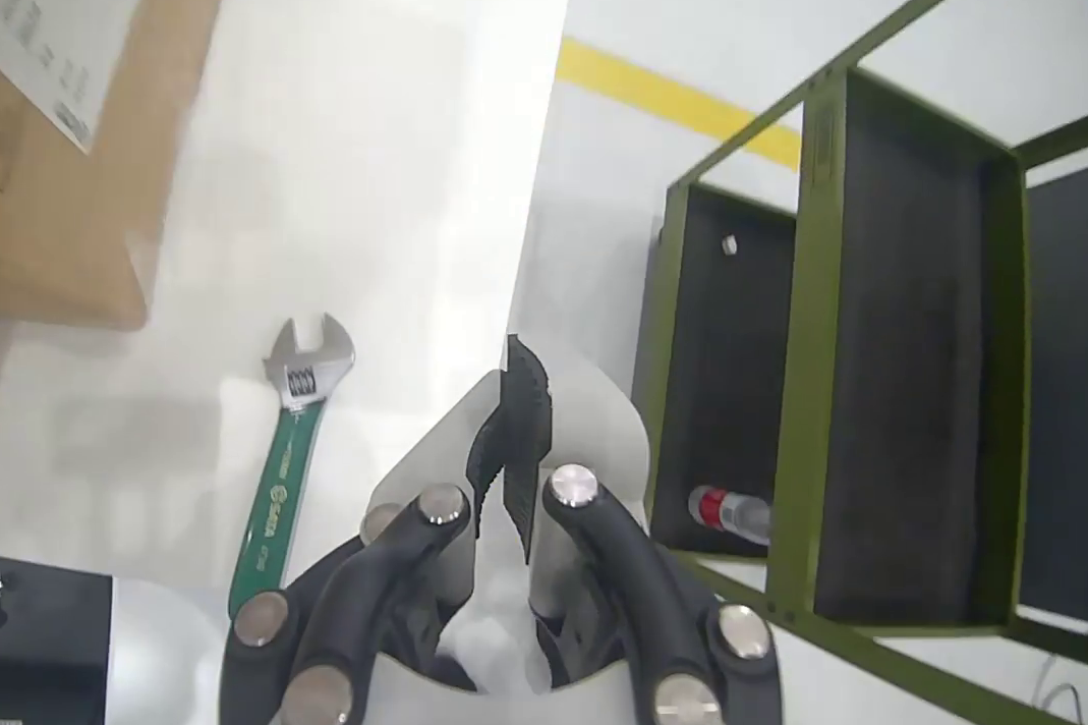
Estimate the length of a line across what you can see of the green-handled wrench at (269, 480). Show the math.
Real size ≈ 14.6 cm
Edge pixels: (229, 606), (324, 314)
Size in pixels = √((324 − 229)² + (606 − 314)²) = 307 px
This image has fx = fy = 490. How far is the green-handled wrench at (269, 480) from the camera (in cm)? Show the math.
Depth = focal length × real size ÷ size in pixels = 490 × 14.6 ÷ 307 = 23.3 cm
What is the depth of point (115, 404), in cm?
23.0
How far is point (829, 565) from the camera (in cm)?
52.2
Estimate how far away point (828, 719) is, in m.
1.012
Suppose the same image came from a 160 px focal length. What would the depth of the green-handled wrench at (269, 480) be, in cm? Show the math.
Depth = focal length × real size ÷ size in pixels = 160 × 14.6 ÷ 307 = 7.6 cm
